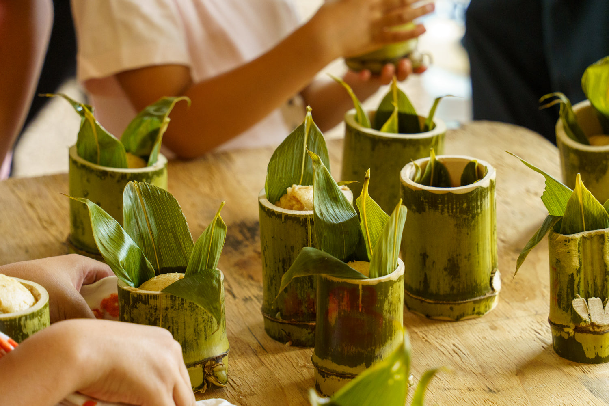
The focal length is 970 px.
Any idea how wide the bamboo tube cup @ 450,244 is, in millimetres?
73

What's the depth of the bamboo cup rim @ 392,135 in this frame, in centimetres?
83.5

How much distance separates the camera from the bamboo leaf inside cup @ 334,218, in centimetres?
66.8

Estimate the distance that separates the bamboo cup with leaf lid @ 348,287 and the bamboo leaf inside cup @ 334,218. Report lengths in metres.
0.057

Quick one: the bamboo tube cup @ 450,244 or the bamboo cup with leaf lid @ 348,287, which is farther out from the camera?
bamboo tube cup

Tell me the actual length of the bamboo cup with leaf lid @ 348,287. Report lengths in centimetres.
15.1

